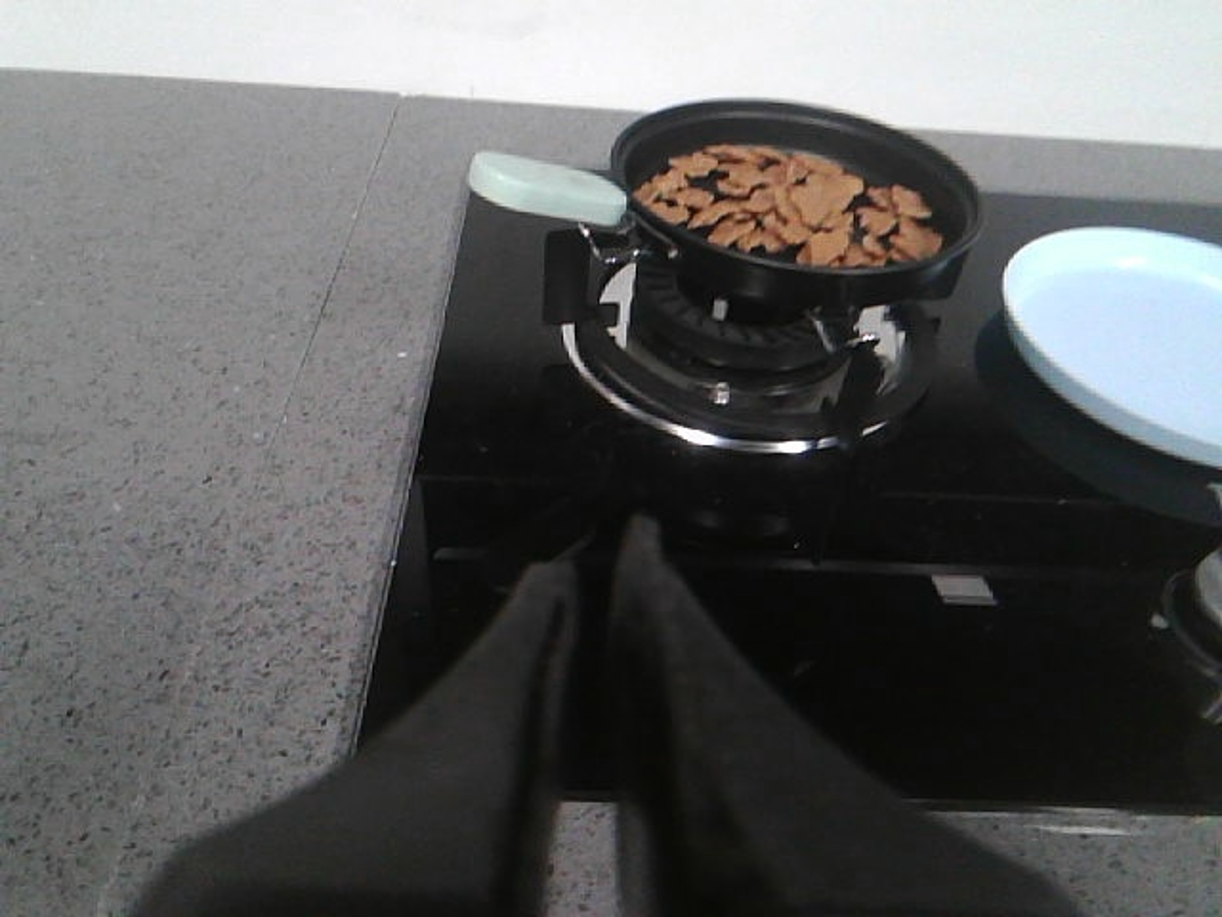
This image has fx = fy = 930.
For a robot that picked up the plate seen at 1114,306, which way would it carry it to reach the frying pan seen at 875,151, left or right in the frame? left
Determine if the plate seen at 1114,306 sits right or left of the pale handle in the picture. right
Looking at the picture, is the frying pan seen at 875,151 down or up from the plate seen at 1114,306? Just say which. up
